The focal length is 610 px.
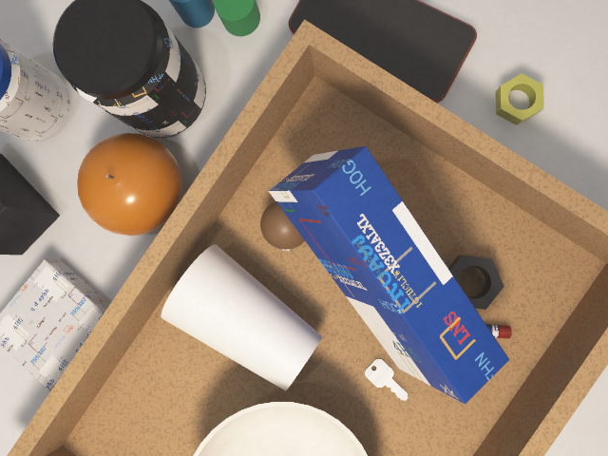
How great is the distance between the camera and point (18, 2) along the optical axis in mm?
531

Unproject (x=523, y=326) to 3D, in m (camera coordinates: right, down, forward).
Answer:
(0.172, 0.077, 0.479)

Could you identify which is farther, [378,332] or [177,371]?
[177,371]

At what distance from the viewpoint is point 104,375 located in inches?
19.07

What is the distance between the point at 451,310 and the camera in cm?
37.9

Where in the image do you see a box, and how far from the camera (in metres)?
(389, 271), 0.362 metres

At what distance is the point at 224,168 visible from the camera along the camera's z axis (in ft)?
1.418

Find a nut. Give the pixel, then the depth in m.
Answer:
(489,276), 0.465 m

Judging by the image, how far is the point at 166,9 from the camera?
520 mm

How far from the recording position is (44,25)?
1.732 ft

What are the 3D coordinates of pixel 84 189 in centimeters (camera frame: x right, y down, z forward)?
(-16.4, -2.9, 44.6)

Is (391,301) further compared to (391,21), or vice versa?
(391,21)

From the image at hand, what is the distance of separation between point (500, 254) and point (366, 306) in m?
0.134

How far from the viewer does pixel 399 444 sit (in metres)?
0.481

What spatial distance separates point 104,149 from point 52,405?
0.189 metres

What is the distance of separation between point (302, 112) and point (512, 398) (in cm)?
28.2

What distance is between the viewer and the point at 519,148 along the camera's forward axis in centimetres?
49.1

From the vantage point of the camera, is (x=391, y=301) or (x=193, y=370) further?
(x=193, y=370)

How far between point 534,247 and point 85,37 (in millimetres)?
363
